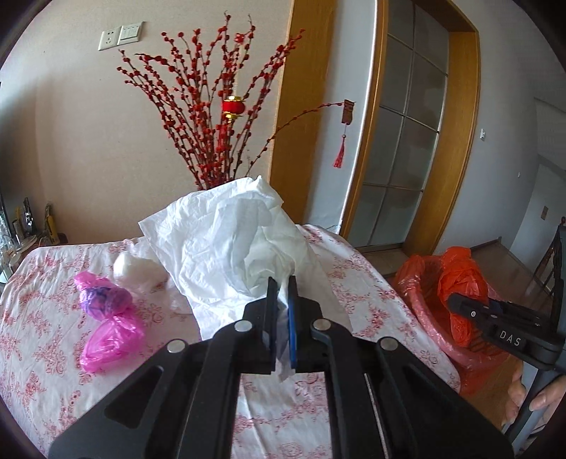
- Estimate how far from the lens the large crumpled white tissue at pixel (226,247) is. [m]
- 0.121 m
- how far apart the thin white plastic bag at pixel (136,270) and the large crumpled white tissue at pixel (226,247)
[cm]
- 17.2 cm
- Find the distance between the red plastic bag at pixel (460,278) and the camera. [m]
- 0.158 m
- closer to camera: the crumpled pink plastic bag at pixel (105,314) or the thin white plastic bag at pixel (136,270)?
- the crumpled pink plastic bag
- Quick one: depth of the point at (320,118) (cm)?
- 69.7 cm
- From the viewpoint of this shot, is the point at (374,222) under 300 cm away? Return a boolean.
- true
